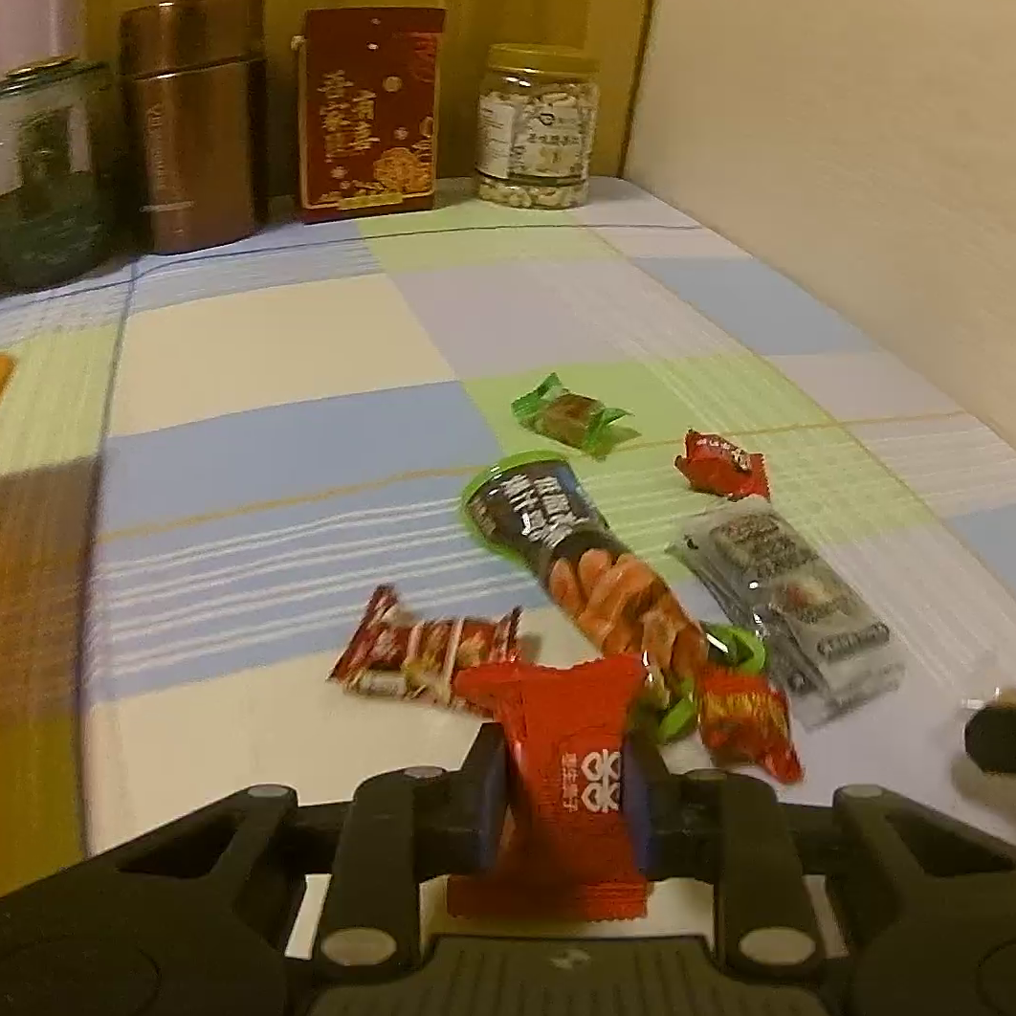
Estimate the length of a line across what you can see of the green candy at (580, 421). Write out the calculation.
Actual size ≈ 4.1 cm
Endpoints: (526, 393), (611, 438)
Size in pixels = √((611 - 526)² + (438 - 393)²) = 96 px
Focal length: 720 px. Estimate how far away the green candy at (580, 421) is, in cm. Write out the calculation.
Distance = focal length · actual size / size in pixels = 720 · 4.1 / 96 = 30.7 cm
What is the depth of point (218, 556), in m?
0.230
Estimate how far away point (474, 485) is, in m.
0.250
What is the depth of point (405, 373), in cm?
32.7
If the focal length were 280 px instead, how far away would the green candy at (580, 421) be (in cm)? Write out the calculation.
Distance = focal length · actual size / size in pixels = 280 · 4.1 / 96 = 12.0 cm
